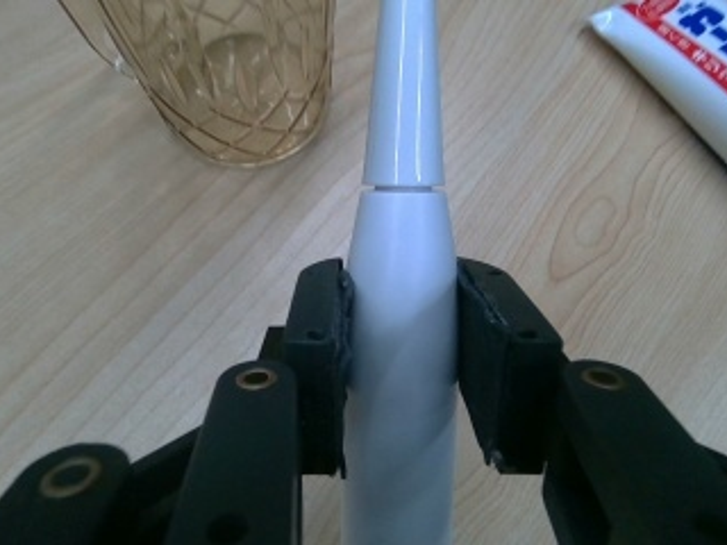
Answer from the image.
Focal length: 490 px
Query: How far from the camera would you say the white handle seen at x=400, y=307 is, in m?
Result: 0.092 metres
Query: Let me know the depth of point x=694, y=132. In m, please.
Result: 0.217 metres
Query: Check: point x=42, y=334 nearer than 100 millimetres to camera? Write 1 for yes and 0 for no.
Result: 0
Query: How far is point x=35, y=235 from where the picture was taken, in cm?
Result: 18.6 centimetres
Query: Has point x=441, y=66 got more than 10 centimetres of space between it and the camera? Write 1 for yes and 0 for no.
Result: 1
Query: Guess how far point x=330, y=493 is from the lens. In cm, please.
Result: 16.4 centimetres
